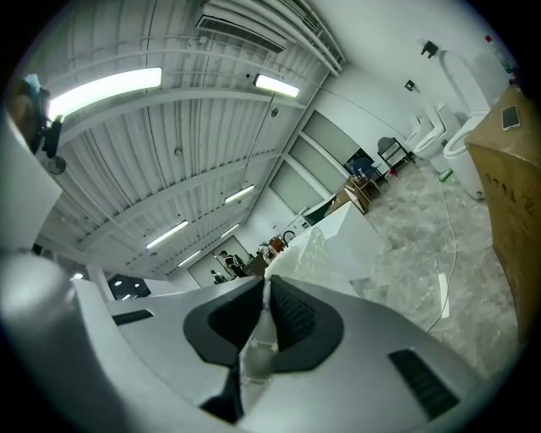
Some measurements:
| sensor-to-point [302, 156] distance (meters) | 4.07 |
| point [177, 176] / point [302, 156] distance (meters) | 3.72 |
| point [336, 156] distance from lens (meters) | 3.39 |
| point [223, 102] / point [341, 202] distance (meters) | 2.81 |
